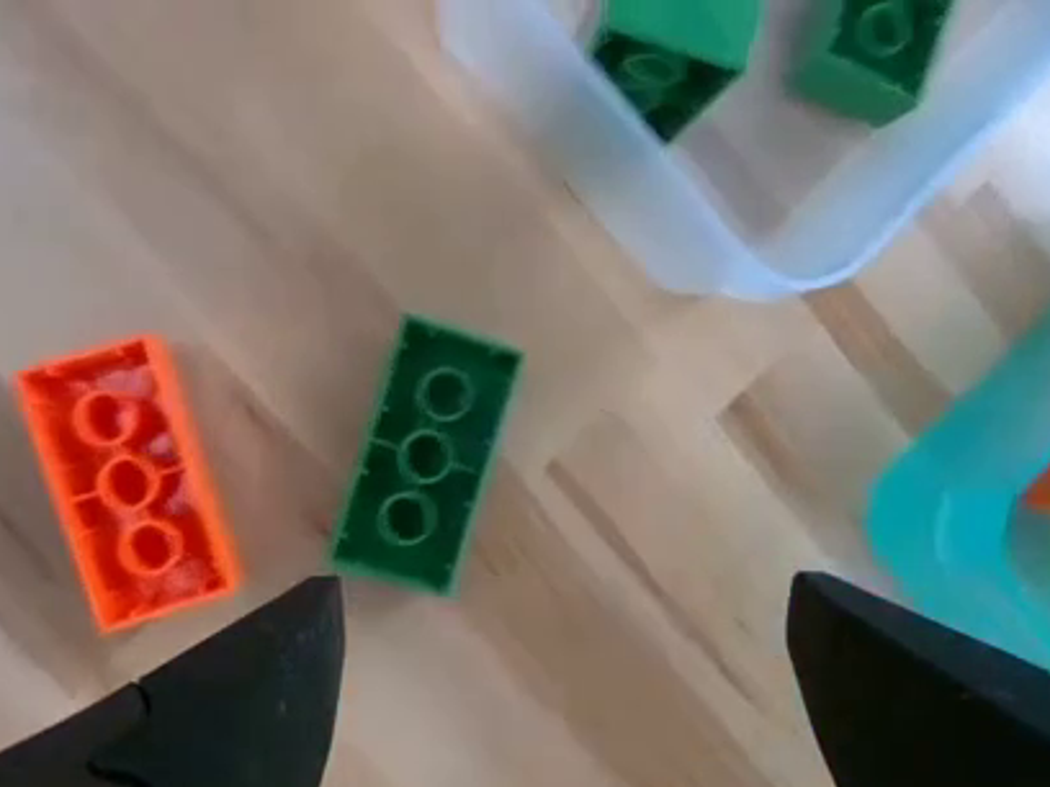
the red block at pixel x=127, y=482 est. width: 3 centimeters
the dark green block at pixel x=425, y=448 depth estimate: 21 centimeters
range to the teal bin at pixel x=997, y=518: 19 centimeters
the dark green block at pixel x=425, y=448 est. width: 3 centimeters
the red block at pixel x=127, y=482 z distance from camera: 20 centimeters
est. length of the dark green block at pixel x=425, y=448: 6 centimeters
